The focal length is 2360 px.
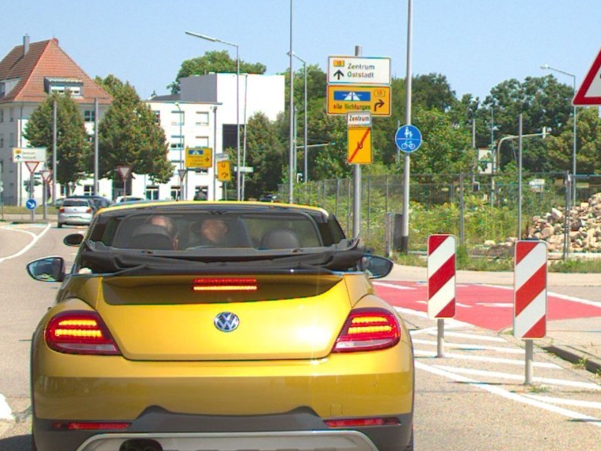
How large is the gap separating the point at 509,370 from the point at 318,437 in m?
9.67

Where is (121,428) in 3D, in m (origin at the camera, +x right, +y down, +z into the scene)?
(-0.76, 0.85, 10.04)

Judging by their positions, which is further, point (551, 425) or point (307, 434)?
point (551, 425)

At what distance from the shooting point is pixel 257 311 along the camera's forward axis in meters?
10.3

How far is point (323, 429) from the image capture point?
1003 cm

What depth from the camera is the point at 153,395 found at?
10004mm

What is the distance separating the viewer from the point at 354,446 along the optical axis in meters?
10.2

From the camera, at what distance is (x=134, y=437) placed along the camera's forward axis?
10070 millimetres

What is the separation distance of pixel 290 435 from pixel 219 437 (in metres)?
0.31

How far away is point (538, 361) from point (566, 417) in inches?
204

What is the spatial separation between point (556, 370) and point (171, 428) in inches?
400

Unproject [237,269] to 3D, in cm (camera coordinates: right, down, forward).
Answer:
(-28, 20, 1059)

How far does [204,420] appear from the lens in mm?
10094

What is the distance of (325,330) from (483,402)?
6.70 m

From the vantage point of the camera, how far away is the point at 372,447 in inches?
401

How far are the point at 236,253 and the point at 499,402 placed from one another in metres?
5.67

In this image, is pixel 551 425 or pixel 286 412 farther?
pixel 551 425

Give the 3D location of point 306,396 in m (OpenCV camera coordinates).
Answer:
(0.02, 0.72, 10.04)

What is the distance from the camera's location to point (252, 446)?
32.9 ft

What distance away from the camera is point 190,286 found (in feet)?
33.6
